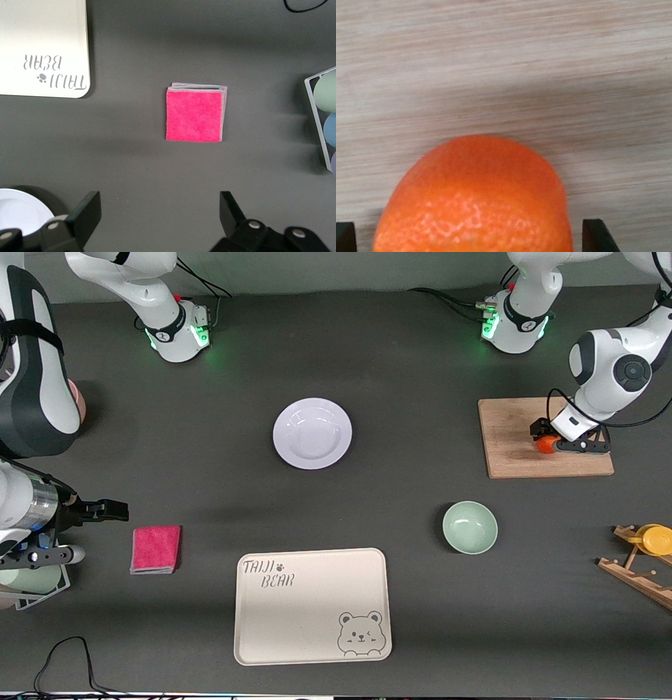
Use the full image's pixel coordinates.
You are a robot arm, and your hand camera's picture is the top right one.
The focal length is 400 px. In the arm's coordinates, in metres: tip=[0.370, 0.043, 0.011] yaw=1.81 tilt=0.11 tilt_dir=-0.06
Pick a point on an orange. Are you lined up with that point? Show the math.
Orange: at (474, 231)
Where the gripper would land: (472, 240)
Error right in the picture: about 0.007 m
Error up in the picture: about 0.035 m
Picture right, in the arm's axes = (cos(yaw), sin(yaw)) = (cos(1.81), sin(1.81)) = (-0.237, 0.972)
Picture up, in the arm's axes = (-sin(yaw), cos(yaw)) = (-0.972, -0.237)
Move = error right * picture right + error up * picture up = 0.007 * (-0.237, 0.972) + 0.035 * (-0.972, -0.237) = (-0.036, -0.001) m
New position = tip + move = (0.370, 0.043) + (-0.036, -0.001) = (0.334, 0.042) m
Distance to move = sqrt((-0.036)^2 + (-0.001)^2) = 0.036 m
Lined up (within 0.02 m)? 0.036 >= 0.02, so no
